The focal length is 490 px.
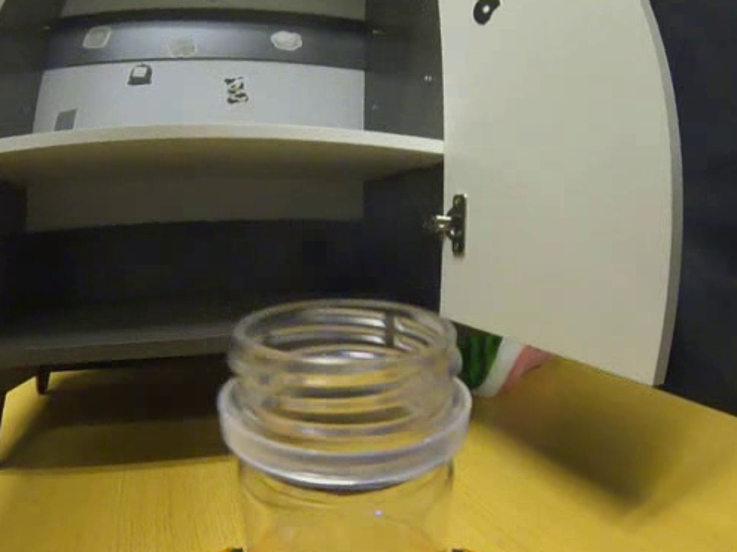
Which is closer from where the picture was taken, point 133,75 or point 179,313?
point 179,313

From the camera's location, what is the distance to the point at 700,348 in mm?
794

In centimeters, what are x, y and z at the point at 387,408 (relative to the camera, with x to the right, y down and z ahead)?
(0.3, 2.5, 7.7)

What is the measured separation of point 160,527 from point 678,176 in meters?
0.421

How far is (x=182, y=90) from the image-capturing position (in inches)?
23.28

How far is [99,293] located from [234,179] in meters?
0.246

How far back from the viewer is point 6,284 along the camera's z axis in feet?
1.357

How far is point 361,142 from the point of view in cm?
40.6

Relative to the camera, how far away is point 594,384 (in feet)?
2.007

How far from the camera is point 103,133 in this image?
1.061 ft

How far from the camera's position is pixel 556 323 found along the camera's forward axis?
0.312m

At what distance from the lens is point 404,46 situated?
1.821 feet

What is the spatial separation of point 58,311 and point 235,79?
1.410 ft

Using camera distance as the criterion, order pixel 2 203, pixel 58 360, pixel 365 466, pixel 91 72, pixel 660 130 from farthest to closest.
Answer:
1. pixel 91 72
2. pixel 2 203
3. pixel 58 360
4. pixel 660 130
5. pixel 365 466

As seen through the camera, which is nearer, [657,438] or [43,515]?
[43,515]

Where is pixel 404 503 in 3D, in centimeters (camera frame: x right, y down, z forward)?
(0.7, 4.8, 8.0)

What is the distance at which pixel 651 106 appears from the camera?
0.770 ft

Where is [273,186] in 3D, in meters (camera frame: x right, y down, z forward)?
(-0.127, -0.141, 0.630)

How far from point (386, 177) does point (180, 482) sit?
458 millimetres

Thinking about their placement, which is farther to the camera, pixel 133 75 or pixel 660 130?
pixel 133 75

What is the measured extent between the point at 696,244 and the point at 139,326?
38.19 inches

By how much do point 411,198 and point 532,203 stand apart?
20.6cm

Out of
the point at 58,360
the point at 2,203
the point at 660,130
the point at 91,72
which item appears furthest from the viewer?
the point at 91,72
